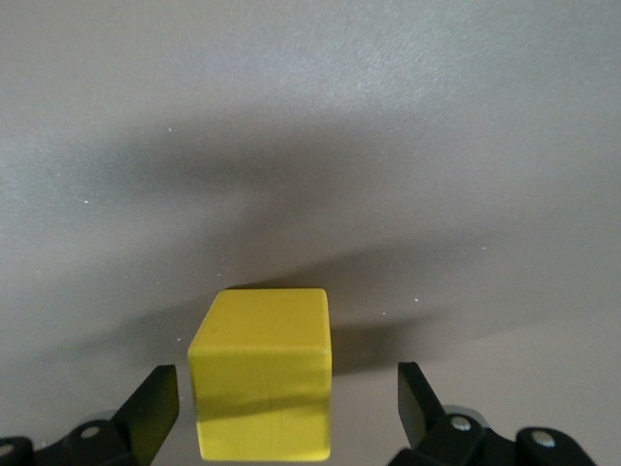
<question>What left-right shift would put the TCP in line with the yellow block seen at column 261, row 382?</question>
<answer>8 millimeters left</answer>
